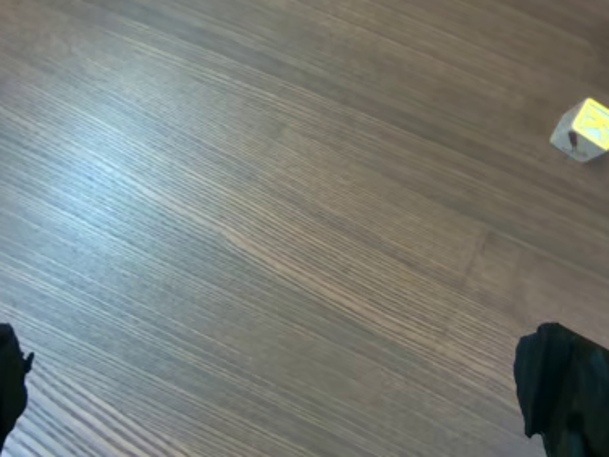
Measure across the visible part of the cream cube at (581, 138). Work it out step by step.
Actual size: about 4.2 cm
Opposite edges: (570, 156), (603, 106)
Size in pixels = sqrt((603 - 570)^2 + (156 - 106)^2) = 60 px
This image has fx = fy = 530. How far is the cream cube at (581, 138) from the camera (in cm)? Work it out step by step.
Depth = focal length * actual size / size in pixels = 530 * 4.2 / 60 = 37.1 cm
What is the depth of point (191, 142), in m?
0.386
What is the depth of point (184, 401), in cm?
33.3
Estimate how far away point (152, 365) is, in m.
0.339
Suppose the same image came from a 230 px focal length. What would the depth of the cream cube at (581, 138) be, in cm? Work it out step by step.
Depth = focal length * actual size / size in pixels = 230 * 4.2 / 60 = 16.1 cm
